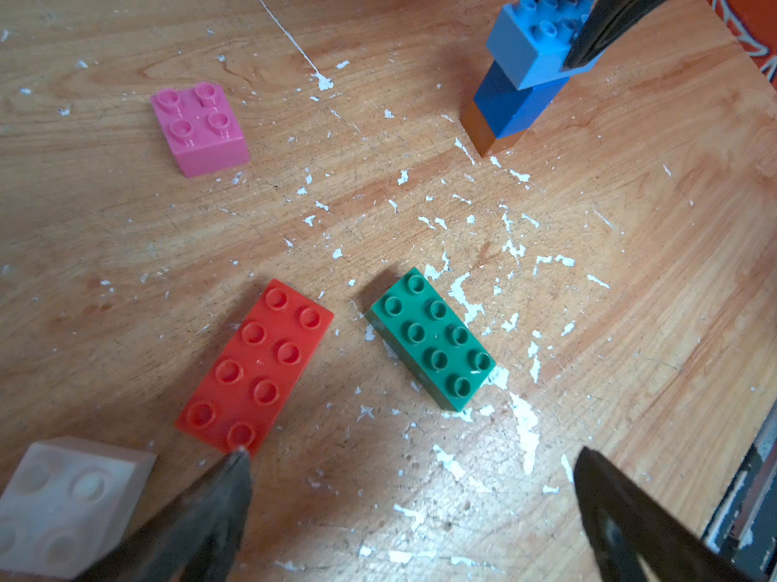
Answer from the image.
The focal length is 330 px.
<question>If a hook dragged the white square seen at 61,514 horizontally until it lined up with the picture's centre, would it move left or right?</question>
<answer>right</answer>
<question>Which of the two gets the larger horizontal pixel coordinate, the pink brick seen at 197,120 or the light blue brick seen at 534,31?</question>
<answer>the light blue brick</answer>
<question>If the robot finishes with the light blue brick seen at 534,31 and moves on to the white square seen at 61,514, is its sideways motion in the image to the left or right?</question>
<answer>left</answer>
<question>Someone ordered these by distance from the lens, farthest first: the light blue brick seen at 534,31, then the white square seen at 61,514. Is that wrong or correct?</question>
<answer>correct</answer>
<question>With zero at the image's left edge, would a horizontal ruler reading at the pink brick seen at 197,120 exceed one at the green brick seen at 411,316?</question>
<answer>no</answer>
